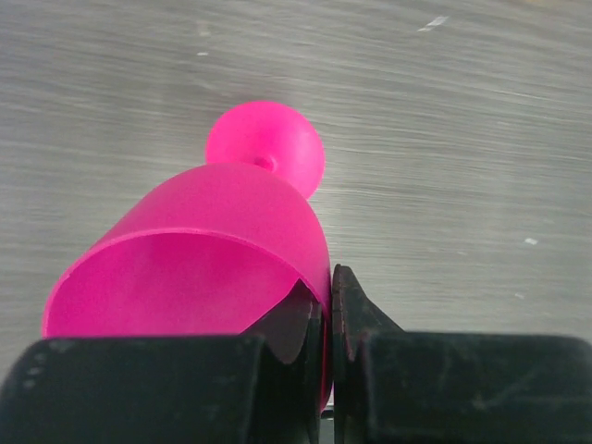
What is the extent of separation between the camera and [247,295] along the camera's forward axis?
6.27 inches

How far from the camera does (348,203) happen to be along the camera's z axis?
35.5 centimetres

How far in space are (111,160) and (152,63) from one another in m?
0.08

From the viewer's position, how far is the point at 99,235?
329 millimetres

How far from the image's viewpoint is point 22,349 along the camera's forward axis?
34.3cm

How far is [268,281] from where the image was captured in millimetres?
162

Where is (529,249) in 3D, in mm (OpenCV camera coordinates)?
(248, 29, 401)

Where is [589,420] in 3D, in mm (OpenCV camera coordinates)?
(22, 15, 28)

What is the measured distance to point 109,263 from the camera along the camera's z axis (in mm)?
136

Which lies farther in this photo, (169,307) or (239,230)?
(169,307)

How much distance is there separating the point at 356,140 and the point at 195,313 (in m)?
0.23

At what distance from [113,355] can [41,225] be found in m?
0.34

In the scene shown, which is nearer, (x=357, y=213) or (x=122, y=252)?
(x=122, y=252)

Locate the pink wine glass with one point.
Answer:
[218, 217]

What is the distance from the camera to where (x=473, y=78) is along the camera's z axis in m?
0.34

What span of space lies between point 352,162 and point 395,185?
4.7cm

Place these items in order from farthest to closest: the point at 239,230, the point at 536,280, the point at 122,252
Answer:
the point at 536,280 → the point at 122,252 → the point at 239,230

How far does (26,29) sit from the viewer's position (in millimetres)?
287
